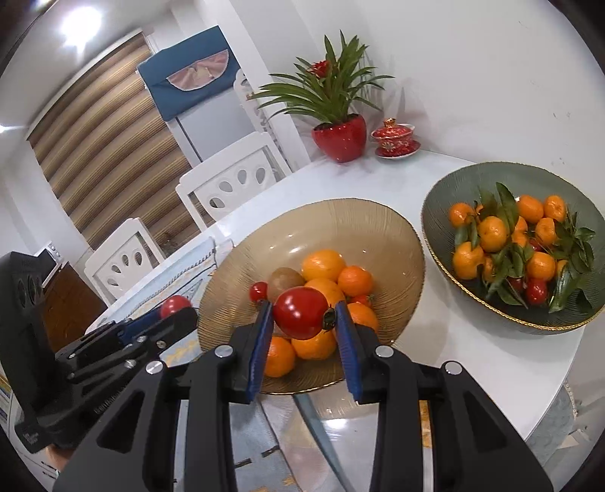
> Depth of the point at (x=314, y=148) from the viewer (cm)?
70.8 centimetres
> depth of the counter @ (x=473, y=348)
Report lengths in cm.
16.9 centimetres
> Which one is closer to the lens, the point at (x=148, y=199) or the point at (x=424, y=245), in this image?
the point at (x=424, y=245)
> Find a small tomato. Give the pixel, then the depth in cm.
(x=259, y=291), 30.5 centimetres
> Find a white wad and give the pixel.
No white wad in view, so I can't say.
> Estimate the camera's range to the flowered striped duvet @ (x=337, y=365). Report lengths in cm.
I don't see a flowered striped duvet.
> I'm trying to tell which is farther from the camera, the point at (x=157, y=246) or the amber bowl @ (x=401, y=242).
the point at (x=157, y=246)
